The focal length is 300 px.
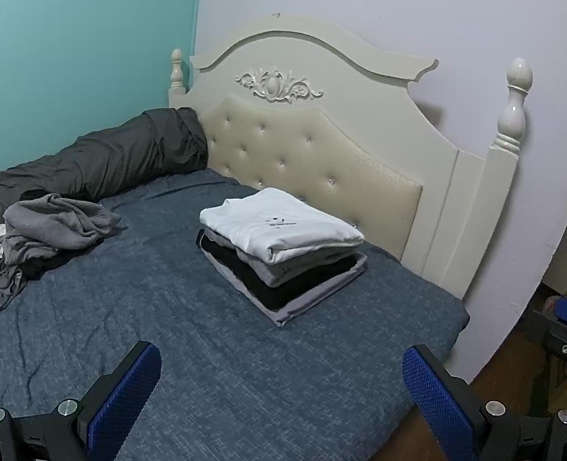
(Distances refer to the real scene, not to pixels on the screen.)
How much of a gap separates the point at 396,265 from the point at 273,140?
452 millimetres

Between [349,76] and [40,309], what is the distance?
0.844 metres

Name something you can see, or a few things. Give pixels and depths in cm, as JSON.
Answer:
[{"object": "dark rolled duvet", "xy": [88, 169], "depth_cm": 84.7}, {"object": "headboard", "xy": [328, 155], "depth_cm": 69.7}, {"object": "bed", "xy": [232, 409], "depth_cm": 35.2}]

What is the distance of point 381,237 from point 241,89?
58.8 centimetres

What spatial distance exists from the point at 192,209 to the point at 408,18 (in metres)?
0.761

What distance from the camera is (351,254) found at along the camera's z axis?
58.4 cm

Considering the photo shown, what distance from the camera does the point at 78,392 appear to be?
0.338 metres

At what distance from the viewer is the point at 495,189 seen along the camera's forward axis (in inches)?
18.67

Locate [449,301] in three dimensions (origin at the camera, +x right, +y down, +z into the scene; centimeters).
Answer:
(34.9, 14.1, 54.6)

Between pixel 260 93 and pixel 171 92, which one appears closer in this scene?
pixel 260 93

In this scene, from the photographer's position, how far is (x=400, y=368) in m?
0.414

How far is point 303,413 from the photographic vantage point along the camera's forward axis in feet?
1.148

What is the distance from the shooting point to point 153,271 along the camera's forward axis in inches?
23.44

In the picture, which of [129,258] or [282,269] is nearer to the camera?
[282,269]

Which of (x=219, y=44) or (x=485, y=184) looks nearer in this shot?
(x=485, y=184)

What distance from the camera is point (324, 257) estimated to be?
0.535 m

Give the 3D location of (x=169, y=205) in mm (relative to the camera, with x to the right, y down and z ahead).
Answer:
(-335, -77, 843)

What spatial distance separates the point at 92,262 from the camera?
624 mm
